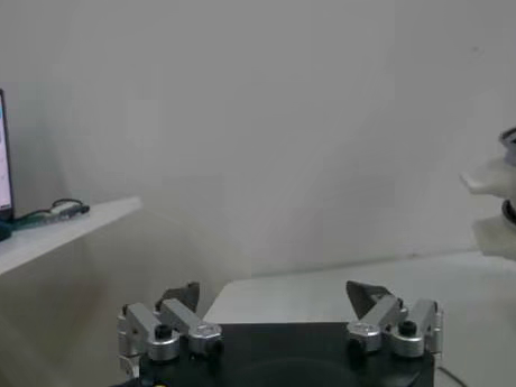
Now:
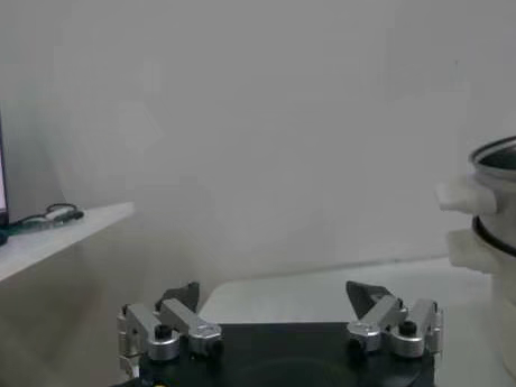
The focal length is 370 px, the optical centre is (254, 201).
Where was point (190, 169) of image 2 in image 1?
[198, 163]
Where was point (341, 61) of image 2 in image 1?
[354, 48]
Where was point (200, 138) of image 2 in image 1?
[208, 131]
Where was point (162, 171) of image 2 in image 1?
[169, 165]
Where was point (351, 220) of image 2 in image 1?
[365, 214]
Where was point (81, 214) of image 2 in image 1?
[87, 209]
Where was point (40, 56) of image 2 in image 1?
[46, 50]
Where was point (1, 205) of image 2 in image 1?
[7, 201]
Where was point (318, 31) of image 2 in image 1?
[329, 18]
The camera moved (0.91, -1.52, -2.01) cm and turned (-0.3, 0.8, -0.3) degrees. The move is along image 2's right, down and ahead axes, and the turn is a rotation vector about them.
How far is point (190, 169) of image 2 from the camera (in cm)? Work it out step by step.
Match in image 1: (198, 163)
Lens distortion: small
Corrected for the turn = (198, 163) rotated by (0.3, -0.8, 0.3) degrees = (193, 161)
Shift in y = 161 - 169 = -8 px, too small to triangulate
Depth ~ 73.0 cm
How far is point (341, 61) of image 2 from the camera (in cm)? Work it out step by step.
Match in image 1: (354, 48)
Lens distortion: small
Corrected for the turn = (354, 48) rotated by (0.3, -0.8, 0.3) degrees = (349, 47)
Shift in y = 47 - 61 = -14 px
Pixels from centre = 47 - 201 = -154 px
Depth = (focal length * move down - pixels from centre * move ahead) / shift = (370 * (-1.52) - (-154) * (-2.01)) / (-14) = (-562.4 - 309.54) / (-14) = -871.94 / (-14) = 62.3 cm
